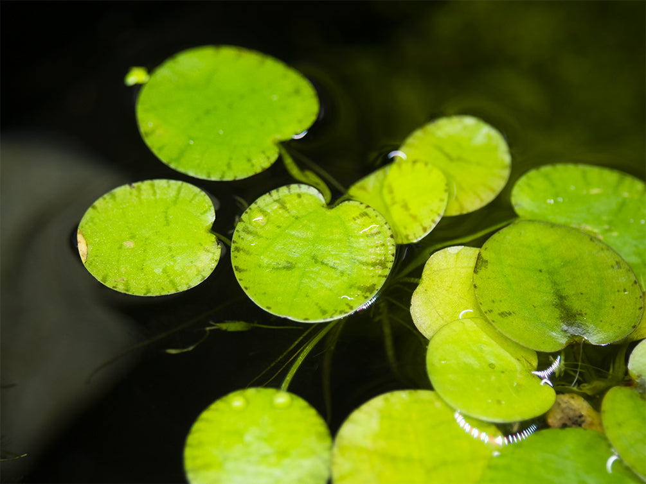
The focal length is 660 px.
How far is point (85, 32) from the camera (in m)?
0.11
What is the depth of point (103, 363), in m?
0.09
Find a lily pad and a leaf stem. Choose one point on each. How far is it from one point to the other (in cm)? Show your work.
Lily pad: pixel (224, 110), depth ≈ 9.8 cm
Leaf stem: pixel (447, 244), depth ≈ 9.1 cm
Offset across the image ≈ 3.8 cm
Depth offset = 9.8 - 9.1 = 0.7 cm
Straight-line distance = √(offset across the image² + depth offset²) = √(3.8² + 0.7²) = 3.9 cm
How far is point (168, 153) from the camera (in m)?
0.10
